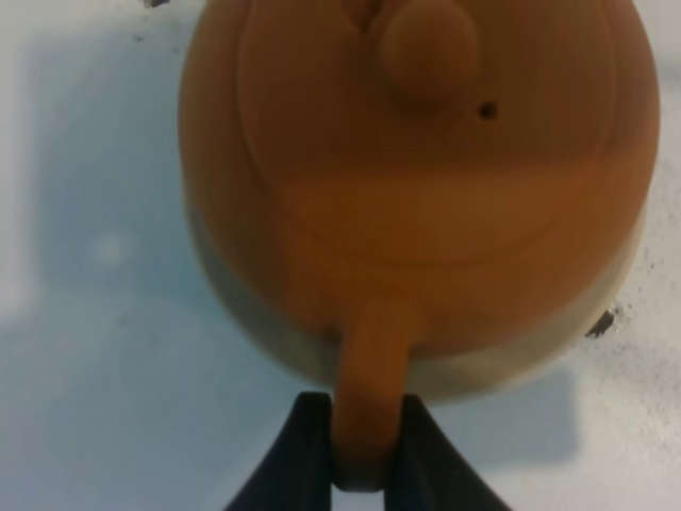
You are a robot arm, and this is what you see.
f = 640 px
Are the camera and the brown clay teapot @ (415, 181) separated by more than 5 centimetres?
Yes.
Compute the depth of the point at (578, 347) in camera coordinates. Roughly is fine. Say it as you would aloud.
Sixteen centimetres.
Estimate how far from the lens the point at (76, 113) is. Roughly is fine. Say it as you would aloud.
Seventeen centimetres.
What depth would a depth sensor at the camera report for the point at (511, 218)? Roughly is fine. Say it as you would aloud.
Eleven centimetres.
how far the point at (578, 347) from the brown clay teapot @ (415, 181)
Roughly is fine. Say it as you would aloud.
Eight centimetres.
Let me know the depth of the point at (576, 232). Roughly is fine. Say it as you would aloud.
Eleven centimetres.
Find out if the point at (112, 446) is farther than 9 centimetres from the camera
Yes.
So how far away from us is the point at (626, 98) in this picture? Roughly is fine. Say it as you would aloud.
Twelve centimetres.
